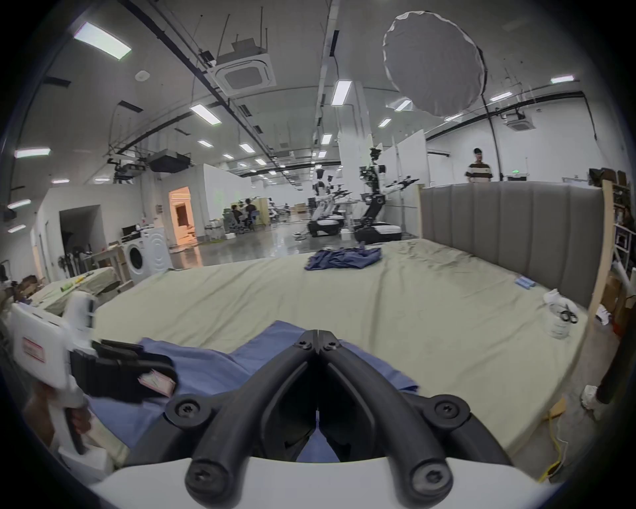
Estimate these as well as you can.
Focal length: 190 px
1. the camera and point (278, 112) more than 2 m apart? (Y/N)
Y
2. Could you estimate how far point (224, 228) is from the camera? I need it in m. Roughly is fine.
Looks like 6.45 m.
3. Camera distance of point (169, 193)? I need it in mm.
5993 mm.
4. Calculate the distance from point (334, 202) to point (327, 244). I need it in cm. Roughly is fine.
approx 106 cm
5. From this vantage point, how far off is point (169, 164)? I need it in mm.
I'd say 5062 mm.
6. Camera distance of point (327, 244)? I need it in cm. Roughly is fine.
About 357 cm from the camera.
